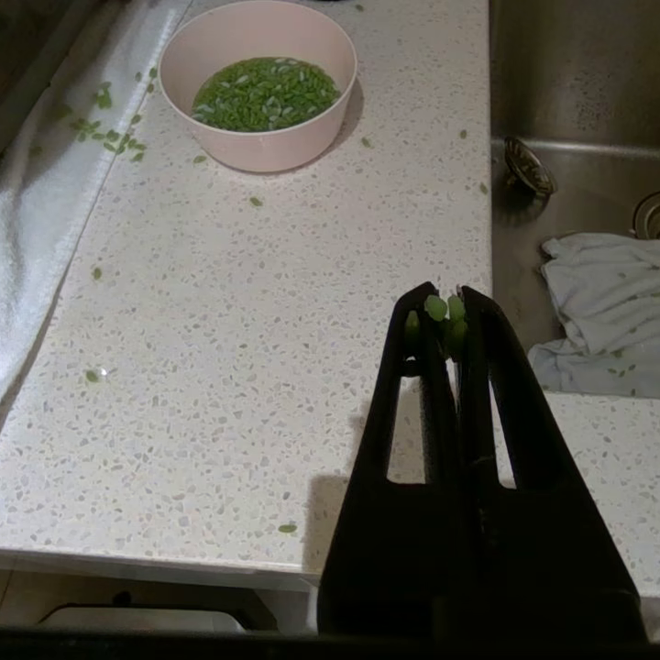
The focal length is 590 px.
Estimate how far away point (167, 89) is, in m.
0.365
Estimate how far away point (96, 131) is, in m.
0.405
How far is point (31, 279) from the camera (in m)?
0.349
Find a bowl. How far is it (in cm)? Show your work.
Position in the image: (257, 28)
Endpoints: (162, 56), (346, 109)
Size in pixels = sqrt((346 - 162)^2 + (109 - 56)^2) = 191 px
Actual size: about 12.5 cm
Distance from the camera = focal length * actual size / size in pixels = 590 * 12.5 / 191 = 38.6 cm
